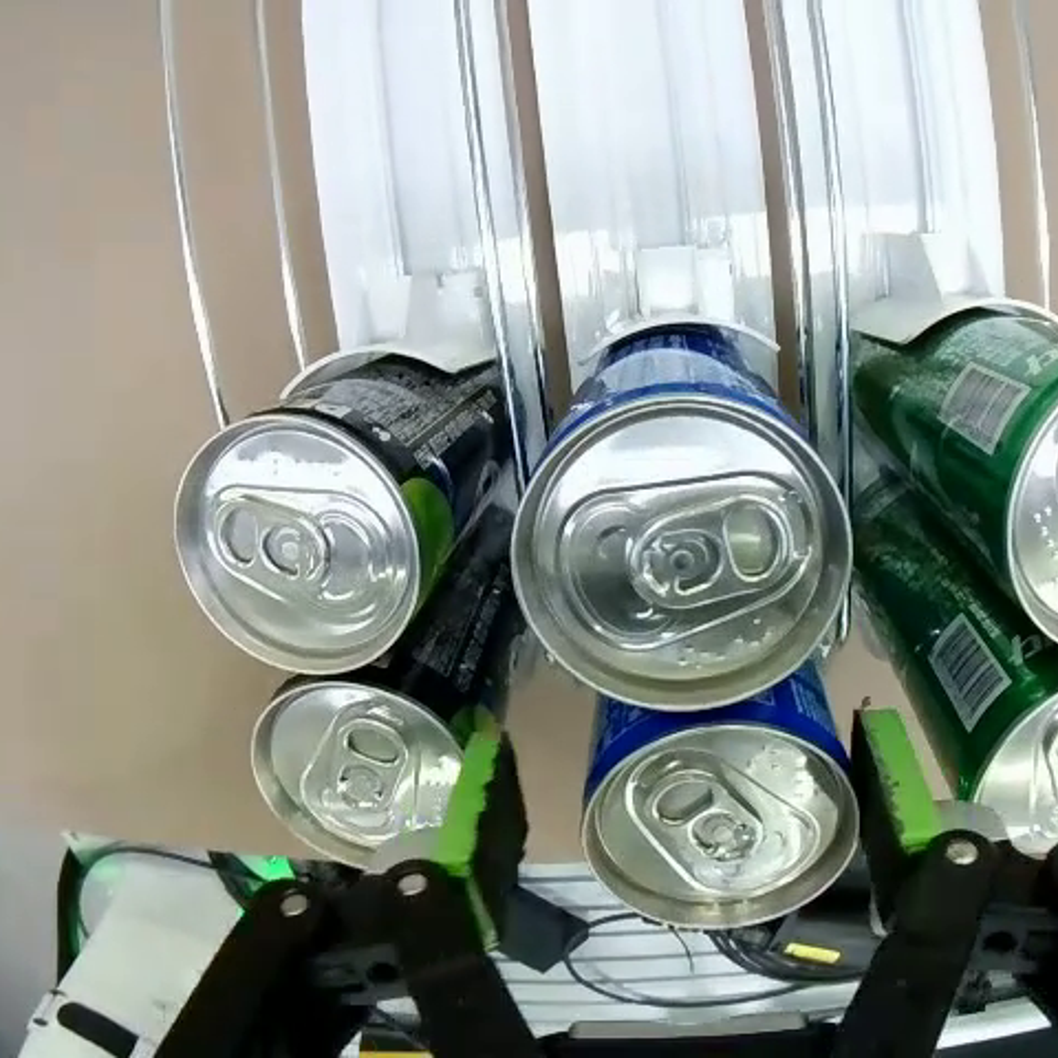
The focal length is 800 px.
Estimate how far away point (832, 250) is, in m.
0.23
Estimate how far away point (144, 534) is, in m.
0.28
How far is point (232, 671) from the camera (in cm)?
30.2
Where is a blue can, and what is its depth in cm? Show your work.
Pixel: (719, 810)
Edges: (584, 828), (847, 782)
Span in the image = √((847 - 584)² + (828 - 782)²) = 267 px
Real span ≈ 4.8 cm
Distance = focal length × real span / span in the image = 800 × 4.8 / 267 = 14.4 cm
